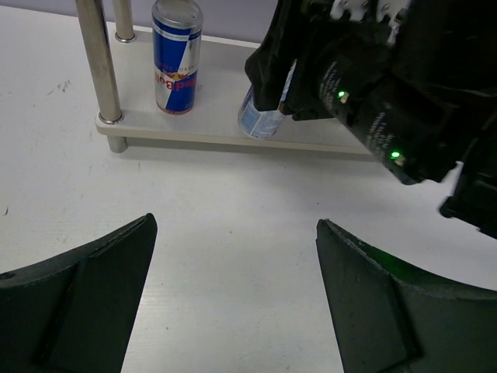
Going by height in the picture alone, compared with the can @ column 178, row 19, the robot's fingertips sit lower.
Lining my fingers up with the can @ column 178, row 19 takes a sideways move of 7 cm to the left.
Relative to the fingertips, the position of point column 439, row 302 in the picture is lower.
